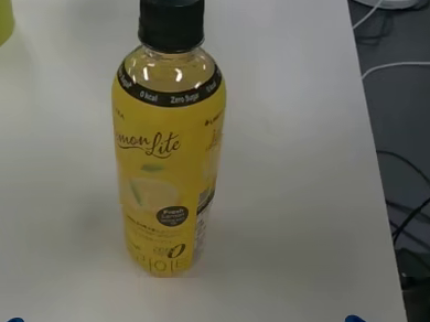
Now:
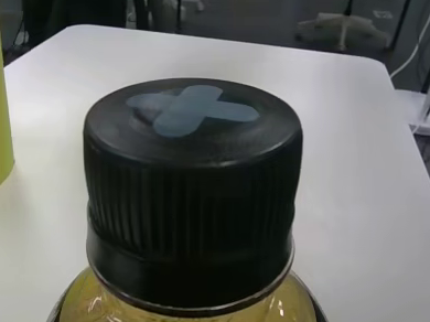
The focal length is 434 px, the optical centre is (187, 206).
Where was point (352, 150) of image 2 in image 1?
[292, 3]
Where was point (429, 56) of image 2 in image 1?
out of view
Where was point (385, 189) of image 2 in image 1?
[314, 32]
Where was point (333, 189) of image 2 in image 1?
[273, 33]
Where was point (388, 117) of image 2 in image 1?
out of view
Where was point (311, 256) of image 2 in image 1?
[252, 78]
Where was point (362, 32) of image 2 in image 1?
out of view
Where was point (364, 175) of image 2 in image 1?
[299, 22]
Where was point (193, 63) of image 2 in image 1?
out of view
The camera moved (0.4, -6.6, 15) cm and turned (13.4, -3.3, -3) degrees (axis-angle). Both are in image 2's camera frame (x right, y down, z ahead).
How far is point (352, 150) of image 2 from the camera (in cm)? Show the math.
Match in image 1: (292, 3)
Lens distortion: small
Corrected for the turn = (292, 3) rotated by (-13.4, 3.3, 3) degrees = (317, 120)
Shift in x = 317 − 352 = -35 px
Pixels from centre = 317 − 187 = 130 px
Depth = (focal length × move right − pixels from centre × move ahead) / shift = (434 × 0.4 − 130 × 15) / (-35) = (173.6 − 1950) / (-35) = -1776.4 / (-35) = 50.8 cm
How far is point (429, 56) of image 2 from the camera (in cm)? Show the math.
Match in image 1: out of view, so can't triangulate
Depth ≈ 295.9 cm
